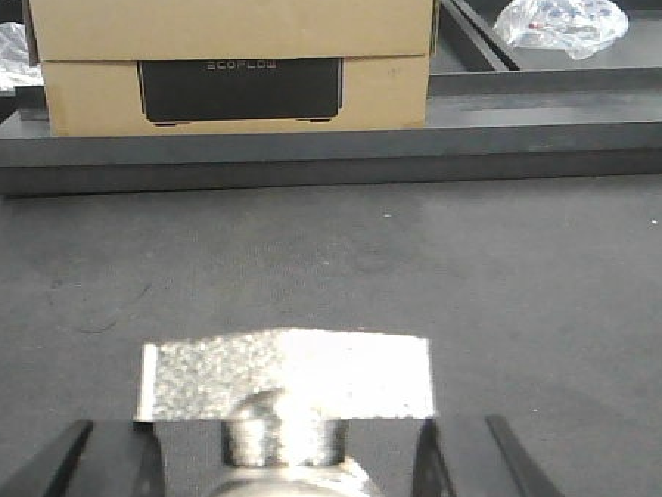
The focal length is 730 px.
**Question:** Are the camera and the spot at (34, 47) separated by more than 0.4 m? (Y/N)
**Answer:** Y

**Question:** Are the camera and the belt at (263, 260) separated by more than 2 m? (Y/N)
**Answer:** N

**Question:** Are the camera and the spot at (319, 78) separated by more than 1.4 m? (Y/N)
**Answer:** N

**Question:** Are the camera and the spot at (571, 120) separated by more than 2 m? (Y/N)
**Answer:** N

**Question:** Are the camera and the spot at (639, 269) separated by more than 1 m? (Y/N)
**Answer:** N

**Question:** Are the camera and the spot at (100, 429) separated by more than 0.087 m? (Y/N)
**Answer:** Y

